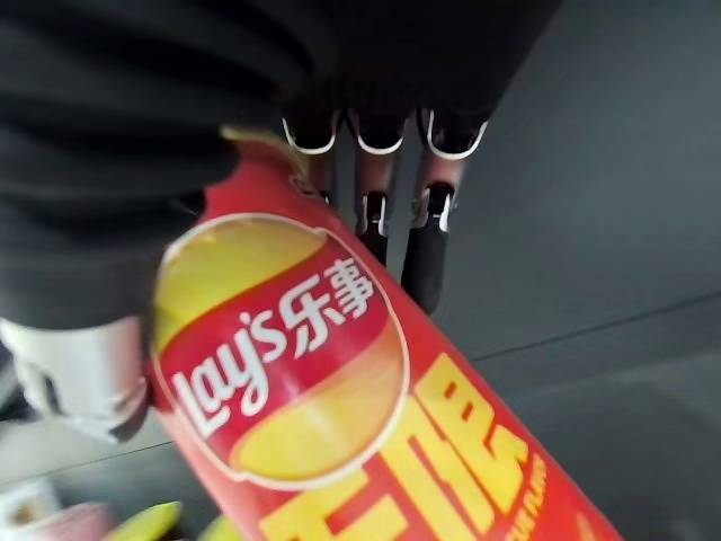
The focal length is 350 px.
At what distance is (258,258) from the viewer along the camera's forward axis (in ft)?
0.246

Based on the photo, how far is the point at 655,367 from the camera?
0.249 meters

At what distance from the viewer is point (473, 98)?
74 millimetres

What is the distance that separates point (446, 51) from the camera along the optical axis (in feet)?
0.203

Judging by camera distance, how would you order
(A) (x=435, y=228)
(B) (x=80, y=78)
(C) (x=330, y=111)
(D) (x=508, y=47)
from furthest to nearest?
(A) (x=435, y=228), (C) (x=330, y=111), (D) (x=508, y=47), (B) (x=80, y=78)

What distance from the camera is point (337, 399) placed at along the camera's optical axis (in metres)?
0.069

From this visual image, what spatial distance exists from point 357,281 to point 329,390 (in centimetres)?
2.4

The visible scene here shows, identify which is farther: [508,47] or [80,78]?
[508,47]

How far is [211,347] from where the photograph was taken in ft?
0.233

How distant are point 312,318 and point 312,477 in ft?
0.098

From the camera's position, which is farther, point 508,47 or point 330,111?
point 330,111

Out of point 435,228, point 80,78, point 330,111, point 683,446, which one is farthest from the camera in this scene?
point 683,446

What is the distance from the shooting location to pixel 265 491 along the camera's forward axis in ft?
0.224

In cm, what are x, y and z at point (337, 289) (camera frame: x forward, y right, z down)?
(7.7, -0.1, 0.0)

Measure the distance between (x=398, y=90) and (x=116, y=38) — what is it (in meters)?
0.050

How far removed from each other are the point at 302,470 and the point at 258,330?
0.028 m

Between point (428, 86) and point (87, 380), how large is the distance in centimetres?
8.6

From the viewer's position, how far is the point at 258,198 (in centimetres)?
8.1

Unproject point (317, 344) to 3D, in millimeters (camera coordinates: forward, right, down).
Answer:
(72, -5, 11)

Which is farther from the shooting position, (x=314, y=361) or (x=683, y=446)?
(x=683, y=446)

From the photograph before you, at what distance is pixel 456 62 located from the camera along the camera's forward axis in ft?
0.212

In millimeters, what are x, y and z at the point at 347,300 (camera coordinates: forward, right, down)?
(76, 1, 3)
